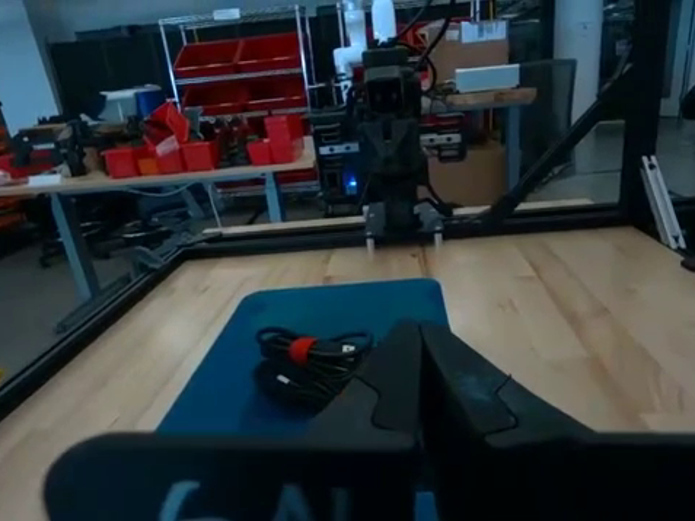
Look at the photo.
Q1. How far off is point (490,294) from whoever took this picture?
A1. 1.8 ft

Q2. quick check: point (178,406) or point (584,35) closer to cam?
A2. point (178,406)

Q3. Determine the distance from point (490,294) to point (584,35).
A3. 14.0 ft

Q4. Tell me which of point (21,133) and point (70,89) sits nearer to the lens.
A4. point (21,133)

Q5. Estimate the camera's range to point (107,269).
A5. 12.0 ft

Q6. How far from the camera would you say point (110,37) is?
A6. 15.9 ft

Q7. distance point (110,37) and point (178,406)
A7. 18.3 ft

